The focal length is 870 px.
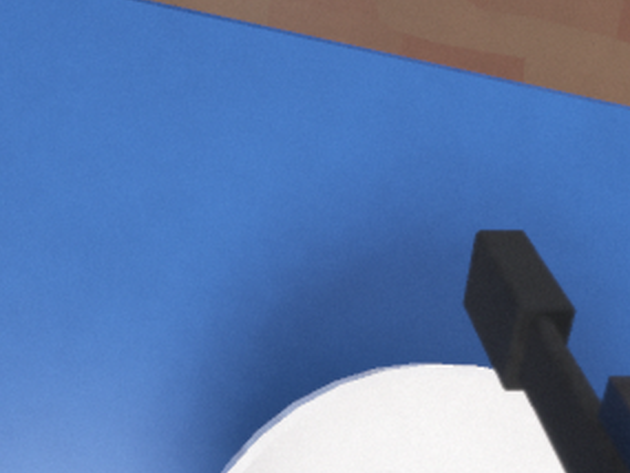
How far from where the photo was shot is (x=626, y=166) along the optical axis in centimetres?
34.0

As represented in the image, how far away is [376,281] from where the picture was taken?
1.055 feet

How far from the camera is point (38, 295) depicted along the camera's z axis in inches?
11.70

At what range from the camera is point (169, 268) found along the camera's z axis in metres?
0.306

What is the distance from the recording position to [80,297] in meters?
0.300

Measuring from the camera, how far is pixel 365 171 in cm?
32.0
